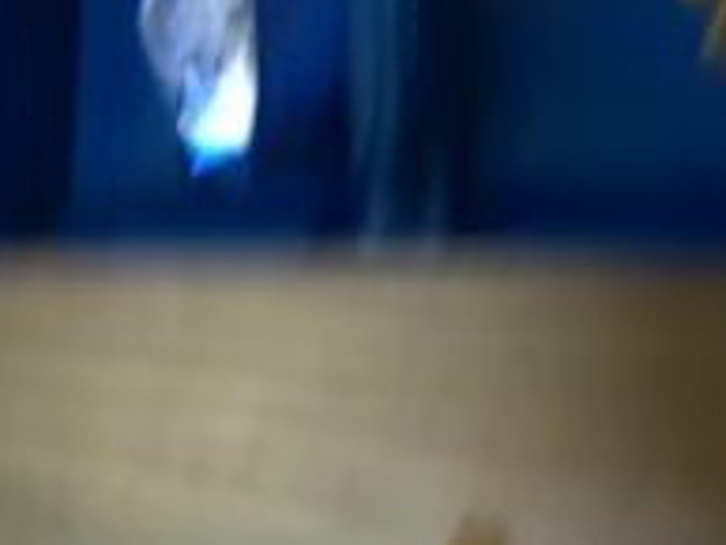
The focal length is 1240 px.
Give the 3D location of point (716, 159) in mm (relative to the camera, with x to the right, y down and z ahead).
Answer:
(87, -28, 294)

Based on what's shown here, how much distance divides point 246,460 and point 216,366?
2.4 cm

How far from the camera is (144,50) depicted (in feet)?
1.04

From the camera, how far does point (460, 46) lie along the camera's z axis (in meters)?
0.30

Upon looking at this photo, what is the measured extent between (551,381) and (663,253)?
4.2 centimetres

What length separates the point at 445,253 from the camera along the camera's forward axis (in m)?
0.31

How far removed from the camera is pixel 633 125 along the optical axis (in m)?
0.30

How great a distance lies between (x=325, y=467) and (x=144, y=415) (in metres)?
0.05

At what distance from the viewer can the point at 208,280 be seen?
0.32 m

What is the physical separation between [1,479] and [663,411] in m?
0.16

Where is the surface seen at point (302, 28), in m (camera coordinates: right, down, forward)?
(-0.014, -0.062, 0.311)

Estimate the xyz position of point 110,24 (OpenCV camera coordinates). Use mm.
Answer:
(-62, -63, 319)

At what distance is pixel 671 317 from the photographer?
0.976 feet

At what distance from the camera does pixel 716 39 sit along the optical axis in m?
0.30

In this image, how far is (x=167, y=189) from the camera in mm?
314

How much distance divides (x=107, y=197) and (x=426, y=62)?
11.1 centimetres

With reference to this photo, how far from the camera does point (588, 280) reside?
302 millimetres
